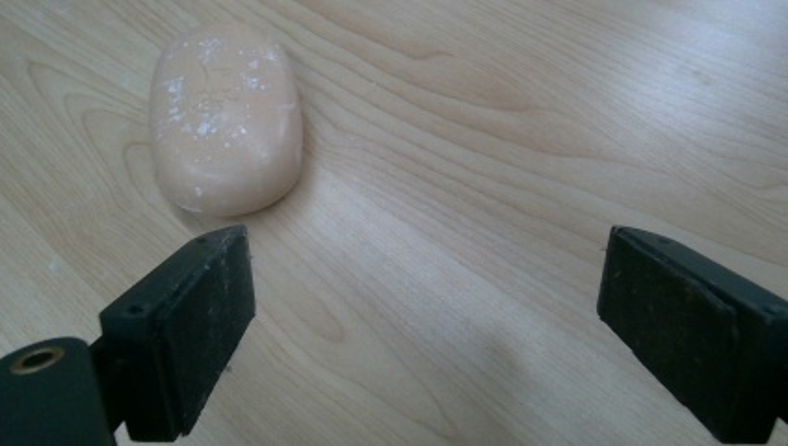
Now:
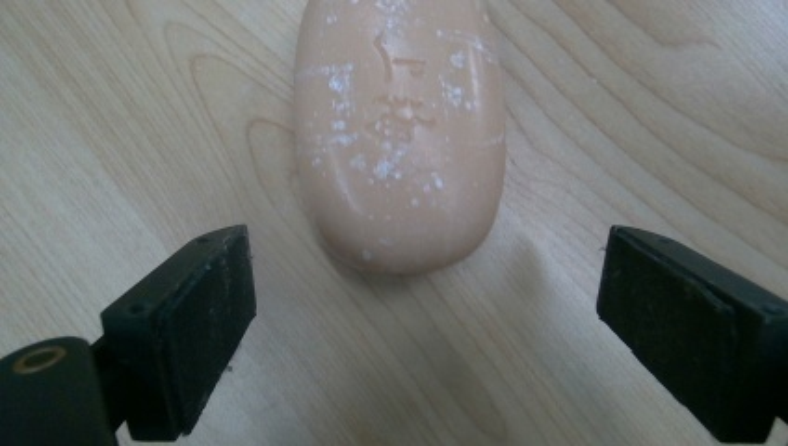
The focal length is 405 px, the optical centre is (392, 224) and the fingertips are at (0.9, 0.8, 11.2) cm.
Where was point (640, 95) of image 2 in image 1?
[406, 88]
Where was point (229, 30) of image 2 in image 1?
[113, 93]
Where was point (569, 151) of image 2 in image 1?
[363, 126]
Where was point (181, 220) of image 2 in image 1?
[64, 219]
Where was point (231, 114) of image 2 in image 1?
[112, 142]
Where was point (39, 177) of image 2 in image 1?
out of view
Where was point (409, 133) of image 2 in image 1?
[221, 106]
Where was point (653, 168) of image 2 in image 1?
[424, 126]
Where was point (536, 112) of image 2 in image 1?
[336, 107]
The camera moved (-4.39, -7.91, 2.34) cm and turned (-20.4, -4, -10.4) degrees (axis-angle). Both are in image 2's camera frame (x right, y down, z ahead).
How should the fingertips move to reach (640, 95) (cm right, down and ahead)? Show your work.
Match in image 1: (406, 88)
Lens distortion: small
Without the rotation = (406, 88) rotated by (20.4, 4, 10.4) degrees = (486, -95)
Disparity in y = -95 - 95 = -190 px
Pixels from centre = -95 - 224 = -319 px
Depth = (focal length · move down - pixels from centre · move ahead) / disparity = (405 · (-7.91) - (-319) · 2.34) / (-190) = (-3203.55 - (-746.46)) / (-190) = -2457.09 / (-190) = 12.9 cm
Right of the camera = (x - centre x) · depth / focal length = (640 - 392) · 12.9 / 405 = 7.9 cm
Down from the camera = (y - centre y) · depth / focal length = (95 - 224) · 12.9 / 405 = -4.1 cm
From the fingertips = (right, down, depth) - fingertips = (7.9, -4.1, 12.9) - (0.9, 0.8, 11.2) = (7.0, -4.9, 1.7) cm
Would closing now pinch that exact spot? no
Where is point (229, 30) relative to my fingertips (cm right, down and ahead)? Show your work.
Match in image 1: (113, 93)
Lens distortion: small
Without the rotation = (113, 93) rotated by (20.4, 4, 10.4) degrees = (142, -144)
Disparity in y = -144 - 30 = -174 px
Pixels from centre = -144 - 224 = -368 px
Depth = (focal length · move down - pixels from centre · move ahead) / disparity = (405 · (-7.91) - (-368) · 2.34) / (-174) = (-3203.55 - (-861.12)) / (-174) = -2342.43 / (-174) = 13.5 cm
Right of the camera = (x - centre x) · depth / focal length = (229 - 392) · 13.5 / 405 = -5.4 cm
Down from the camera = (y - centre y) · depth / focal length = (30 - 224) · 13.5 / 405 = -6.5 cm
From the fingertips = (right, down, depth) - fingertips = (-5.4, -6.5, 13.5) - (0.9, 0.8, 11.2) = (-6.3, -7.3, 2.3) cm
Would closing now pinch that exact spot? no
